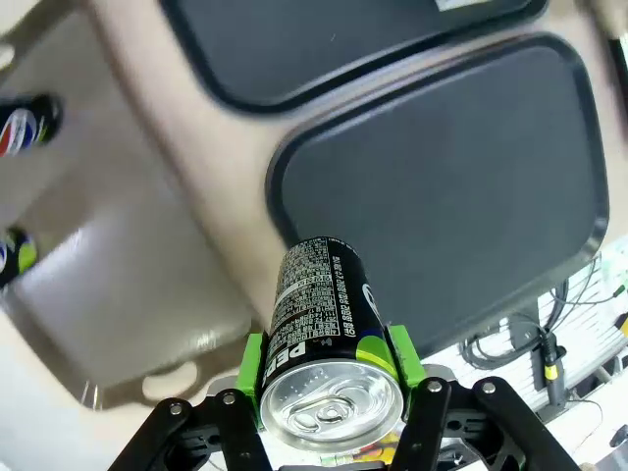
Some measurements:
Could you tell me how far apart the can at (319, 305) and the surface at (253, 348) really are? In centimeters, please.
3.1
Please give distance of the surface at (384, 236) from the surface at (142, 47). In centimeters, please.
26.3
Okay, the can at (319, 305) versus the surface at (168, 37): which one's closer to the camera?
can at (319, 305)
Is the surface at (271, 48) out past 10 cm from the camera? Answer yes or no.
yes
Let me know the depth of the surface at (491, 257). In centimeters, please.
32.9
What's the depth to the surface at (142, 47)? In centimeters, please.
23.5
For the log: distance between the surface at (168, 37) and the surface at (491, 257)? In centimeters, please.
35.7
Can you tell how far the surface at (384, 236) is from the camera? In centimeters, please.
31.1
